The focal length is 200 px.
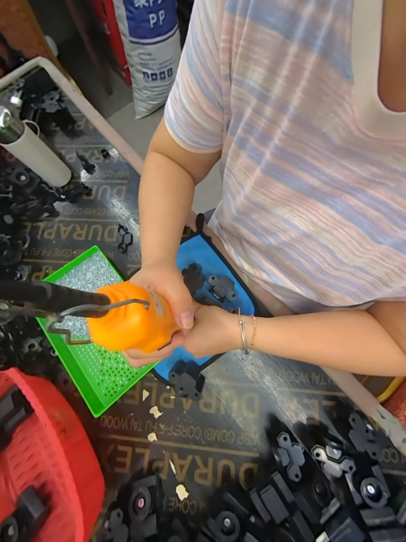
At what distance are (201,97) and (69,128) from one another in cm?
49.1

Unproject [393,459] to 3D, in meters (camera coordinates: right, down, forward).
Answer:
(0.285, 0.282, 0.294)

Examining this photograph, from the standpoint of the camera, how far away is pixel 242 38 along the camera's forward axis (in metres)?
0.16

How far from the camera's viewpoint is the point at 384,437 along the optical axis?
12.01 inches

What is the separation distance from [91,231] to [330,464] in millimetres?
564

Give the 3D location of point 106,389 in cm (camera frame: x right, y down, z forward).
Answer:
(-15.8, 19.4, 32.2)

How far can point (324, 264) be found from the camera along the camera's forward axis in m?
0.22

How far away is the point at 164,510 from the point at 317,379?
1.019ft

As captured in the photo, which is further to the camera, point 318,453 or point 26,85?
point 26,85

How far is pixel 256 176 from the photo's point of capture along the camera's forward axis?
211 mm

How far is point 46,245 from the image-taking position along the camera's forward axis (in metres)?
0.43

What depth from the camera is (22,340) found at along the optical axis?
0.35 m

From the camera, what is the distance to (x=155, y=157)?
0.28 m

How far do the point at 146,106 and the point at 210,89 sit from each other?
1.77 metres

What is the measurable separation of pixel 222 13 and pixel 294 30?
0.195 ft

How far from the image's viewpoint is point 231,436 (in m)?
0.32

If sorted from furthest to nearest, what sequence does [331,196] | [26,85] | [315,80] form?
[26,85], [331,196], [315,80]

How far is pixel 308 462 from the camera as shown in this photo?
0.28 metres

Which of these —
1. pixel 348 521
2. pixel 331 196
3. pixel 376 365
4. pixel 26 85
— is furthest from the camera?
pixel 26 85

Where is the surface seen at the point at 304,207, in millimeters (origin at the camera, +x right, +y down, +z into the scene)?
(107, -67, 208)

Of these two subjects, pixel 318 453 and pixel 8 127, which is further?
pixel 8 127

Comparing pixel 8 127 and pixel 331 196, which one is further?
pixel 8 127

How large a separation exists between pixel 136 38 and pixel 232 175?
5.507ft
